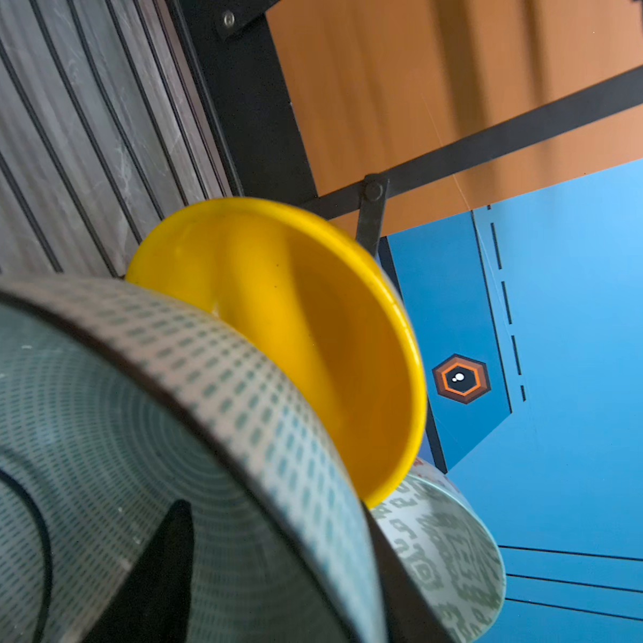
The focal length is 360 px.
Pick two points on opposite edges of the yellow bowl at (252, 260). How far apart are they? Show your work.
True size ≈ 9.3 cm
Edges: (185, 208), (423, 431)
Size in the image = √((423 - 185)² + (431 - 208)²) = 326 px
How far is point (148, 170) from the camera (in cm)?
18.0
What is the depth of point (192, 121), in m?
0.204
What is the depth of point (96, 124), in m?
0.160
